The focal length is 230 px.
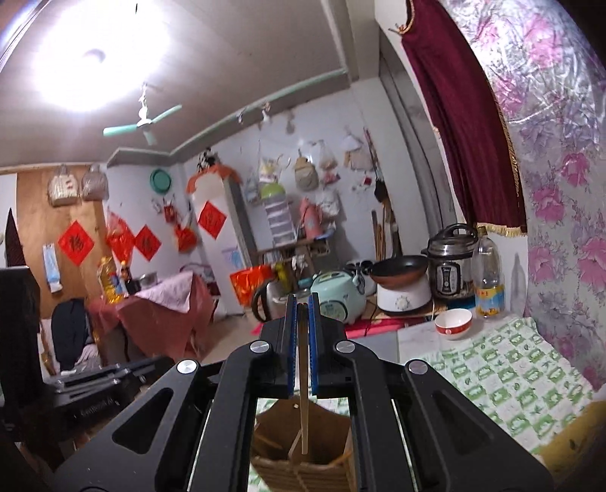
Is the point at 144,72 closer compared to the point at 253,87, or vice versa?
the point at 144,72

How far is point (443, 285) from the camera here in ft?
2.444

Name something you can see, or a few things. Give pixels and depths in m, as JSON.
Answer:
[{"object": "holder", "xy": [326, 428], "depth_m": 0.233}]

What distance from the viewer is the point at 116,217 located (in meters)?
1.944

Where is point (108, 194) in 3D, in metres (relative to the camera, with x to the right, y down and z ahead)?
(-2.178, -0.534, 1.893)

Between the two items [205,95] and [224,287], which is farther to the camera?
[224,287]

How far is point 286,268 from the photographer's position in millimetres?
2240

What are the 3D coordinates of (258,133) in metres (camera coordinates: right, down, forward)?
(-0.535, -1.291, 2.526)

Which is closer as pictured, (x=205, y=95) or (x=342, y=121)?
(x=205, y=95)

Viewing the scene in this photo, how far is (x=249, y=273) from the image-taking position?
2098mm

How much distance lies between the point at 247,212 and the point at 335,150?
49.13 inches

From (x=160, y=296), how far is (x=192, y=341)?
1.930 feet

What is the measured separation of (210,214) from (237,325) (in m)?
1.290

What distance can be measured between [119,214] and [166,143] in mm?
985

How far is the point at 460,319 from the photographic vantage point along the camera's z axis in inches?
21.32

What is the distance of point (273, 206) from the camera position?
7.289 feet

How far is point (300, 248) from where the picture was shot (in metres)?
2.221

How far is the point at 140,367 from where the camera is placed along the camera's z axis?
128 mm
